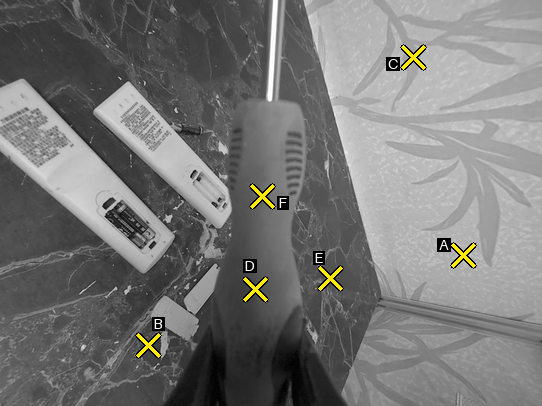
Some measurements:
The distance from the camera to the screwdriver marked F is 0.061 m.
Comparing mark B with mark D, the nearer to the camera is mark D.
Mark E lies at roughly 0.523 m from the camera.
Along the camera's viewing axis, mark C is 0.499 m out.
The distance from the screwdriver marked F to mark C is 0.596 m.
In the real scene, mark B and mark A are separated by 0.711 m, point to point.
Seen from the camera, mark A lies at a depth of 0.608 m.
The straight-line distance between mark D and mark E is 0.498 m.
